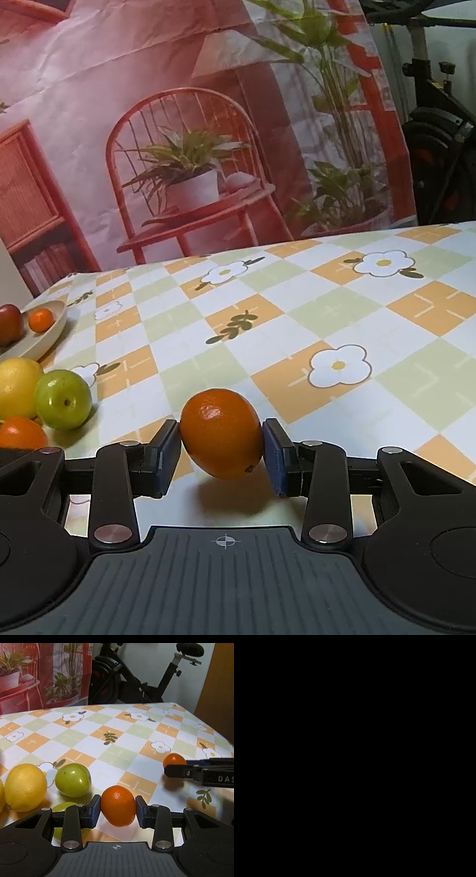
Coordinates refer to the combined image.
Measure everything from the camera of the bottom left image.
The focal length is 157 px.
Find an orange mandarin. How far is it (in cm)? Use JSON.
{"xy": [118, 805], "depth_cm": 13.5}
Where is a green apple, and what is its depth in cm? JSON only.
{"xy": [73, 780], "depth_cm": 18.1}
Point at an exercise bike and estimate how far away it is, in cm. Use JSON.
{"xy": [133, 691], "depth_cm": 119.4}
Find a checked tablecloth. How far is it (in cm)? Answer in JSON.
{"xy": [87, 737], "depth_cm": 31.5}
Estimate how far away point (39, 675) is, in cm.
76.4
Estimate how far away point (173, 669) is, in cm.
93.0
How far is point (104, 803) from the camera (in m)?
0.139
